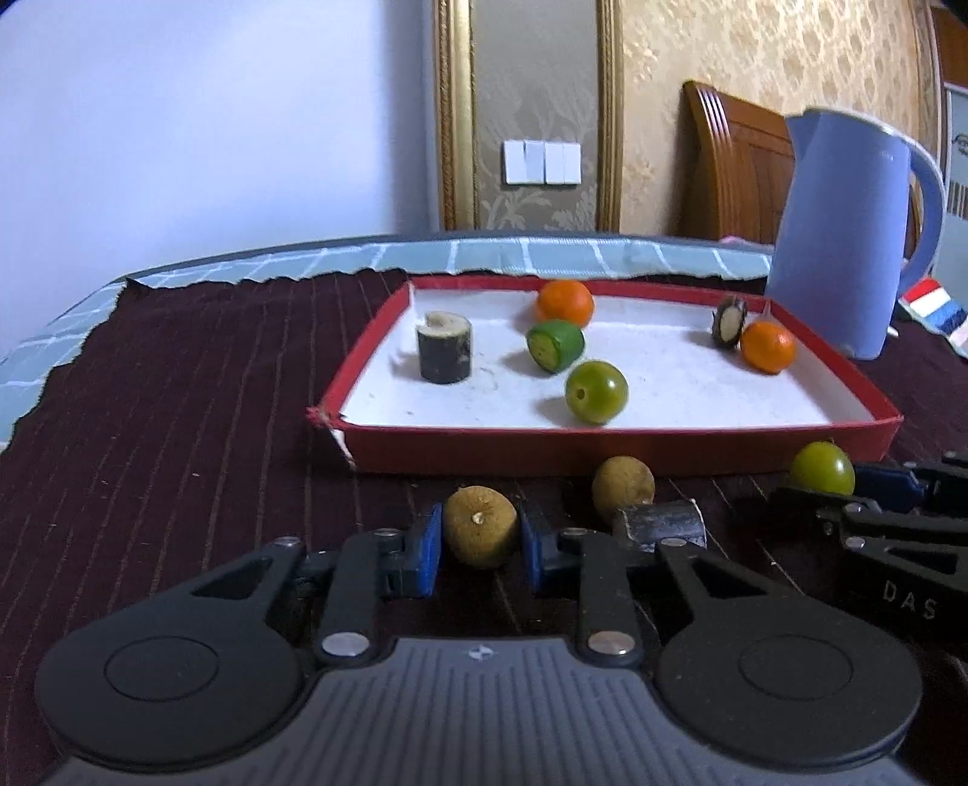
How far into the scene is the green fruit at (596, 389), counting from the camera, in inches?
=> about 8.9 in
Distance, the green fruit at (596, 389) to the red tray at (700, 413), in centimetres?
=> about 7.6 cm
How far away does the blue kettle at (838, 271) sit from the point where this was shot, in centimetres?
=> about 30.4 cm
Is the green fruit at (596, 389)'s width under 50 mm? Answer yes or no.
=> yes
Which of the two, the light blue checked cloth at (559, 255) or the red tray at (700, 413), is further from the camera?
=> the light blue checked cloth
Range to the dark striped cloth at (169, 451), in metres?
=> about 0.224 m
